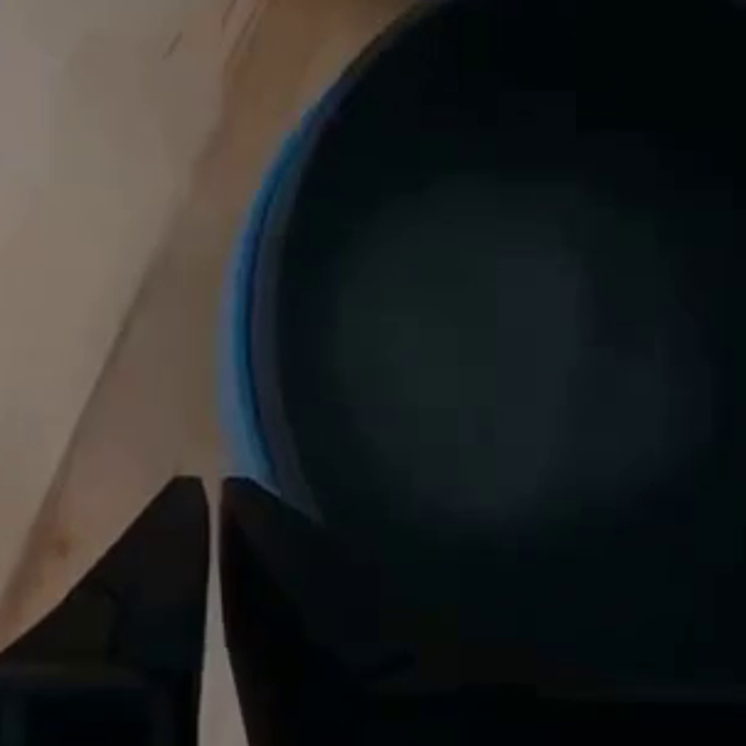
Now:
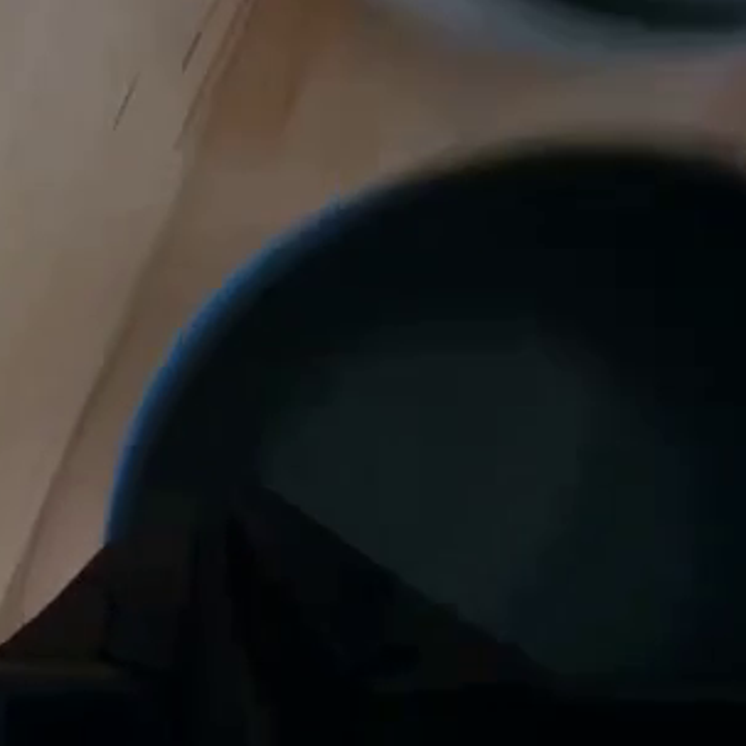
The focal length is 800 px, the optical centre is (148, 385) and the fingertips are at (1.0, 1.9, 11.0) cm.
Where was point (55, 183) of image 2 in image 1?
[108, 103]
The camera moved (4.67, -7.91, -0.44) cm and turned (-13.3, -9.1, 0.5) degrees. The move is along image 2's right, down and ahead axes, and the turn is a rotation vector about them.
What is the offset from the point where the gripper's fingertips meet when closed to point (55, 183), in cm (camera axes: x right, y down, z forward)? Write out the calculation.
In image 1: (108, 103)
Lens distortion: small
With the camera's turn undone = (108, 103) rotated by (13.3, 9.1, -0.5) degrees = (235, -131)
Shift in y = -131 − 183 = -314 px
Pixels from centre = -131 − 385 = -516 px
Depth = (focal length × move down − pixels from centre × move ahead) / shift = (800 × (-7.91) − (-516) × (-0.44)) / (-314) = (-6328 − 227.04) / (-314) = -6555.04 / (-314) = 20.9 cm
Right of the camera = (x − centre x) × depth / focal length = (55 − 148) × 20.9 / 800 = -2.4 cm
Down from the camera = (y − centre y) × depth / focal length = (183 − 385) × 20.9 / 800 = -5.3 cm
Offset = (right, down, depth) − fingertips = (-2.4, -5.3, 20.9) − (1.0, 1.9, 11.0) = (-3.4, -7.2, 9.9) cm
Would closing now pinch that exact spot? no
